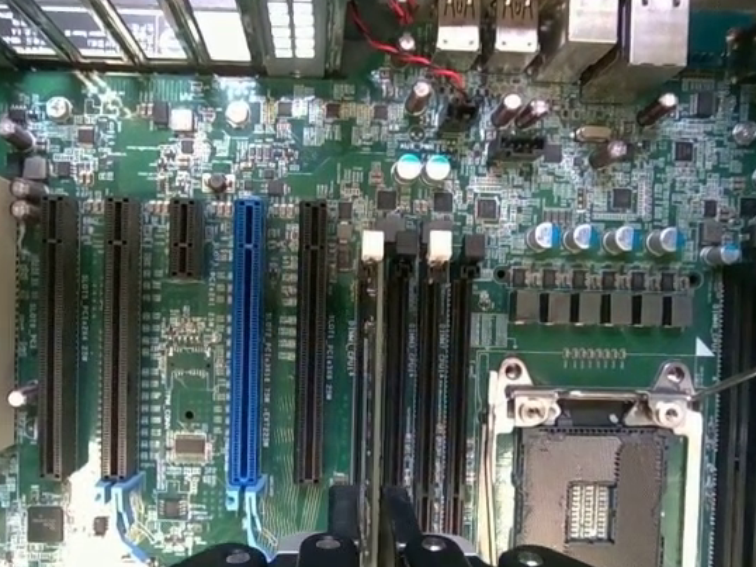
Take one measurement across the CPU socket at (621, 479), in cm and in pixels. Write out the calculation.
Physical size ≈ 7.7 cm
Endpoints: (479, 475), (701, 482)
Apparent size = √((701 - 479)² + (482 - 475)²) = 222 px
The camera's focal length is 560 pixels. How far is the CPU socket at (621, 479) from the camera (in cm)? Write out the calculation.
Distance = focal length · physical size / apparent size = 560 · 7.7 / 222 = 19.4 cm
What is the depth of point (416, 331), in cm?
18.3
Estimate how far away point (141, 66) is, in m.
0.177
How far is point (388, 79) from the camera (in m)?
0.182
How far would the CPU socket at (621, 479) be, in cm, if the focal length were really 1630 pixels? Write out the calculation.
Distance = focal length · physical size / apparent size = 1630 · 7.7 / 222 = 56.5 cm
